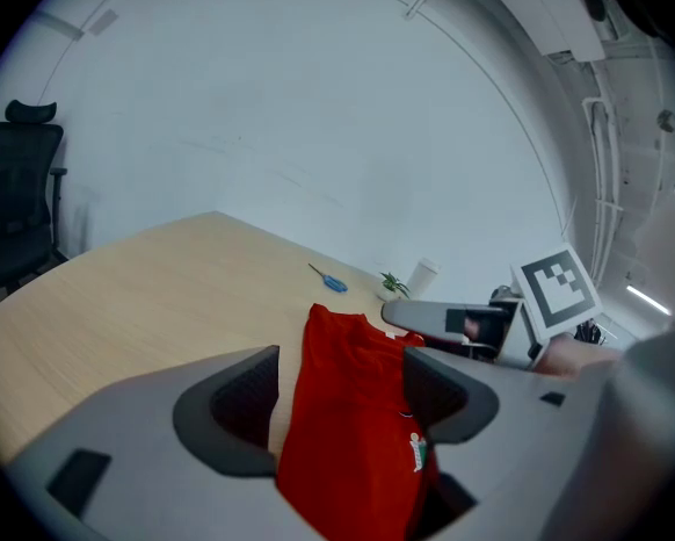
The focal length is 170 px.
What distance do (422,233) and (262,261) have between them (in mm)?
719

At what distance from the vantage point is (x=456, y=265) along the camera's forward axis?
2.993 feet

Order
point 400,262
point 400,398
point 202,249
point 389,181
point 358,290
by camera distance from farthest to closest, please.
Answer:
point 400,262, point 389,181, point 358,290, point 202,249, point 400,398

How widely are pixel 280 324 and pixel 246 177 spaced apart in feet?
1.880

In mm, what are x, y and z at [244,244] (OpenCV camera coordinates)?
(-258, -71, 449)

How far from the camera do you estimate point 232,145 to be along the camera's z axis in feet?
1.627

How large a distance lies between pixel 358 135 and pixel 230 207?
22.16 inches

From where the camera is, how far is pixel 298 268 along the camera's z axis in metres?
0.485

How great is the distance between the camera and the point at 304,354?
22.4 cm

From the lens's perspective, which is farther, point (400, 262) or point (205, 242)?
point (400, 262)

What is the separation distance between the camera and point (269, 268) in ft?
1.324

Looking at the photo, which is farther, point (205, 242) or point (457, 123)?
point (457, 123)

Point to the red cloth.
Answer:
(350, 433)

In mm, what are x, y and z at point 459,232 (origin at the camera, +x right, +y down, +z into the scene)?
(667, -203, 826)

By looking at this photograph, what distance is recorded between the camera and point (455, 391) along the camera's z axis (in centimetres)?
4.9

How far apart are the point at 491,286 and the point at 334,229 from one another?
1.286m

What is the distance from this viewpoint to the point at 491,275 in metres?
1.036

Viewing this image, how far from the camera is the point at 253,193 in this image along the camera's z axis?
58.5cm
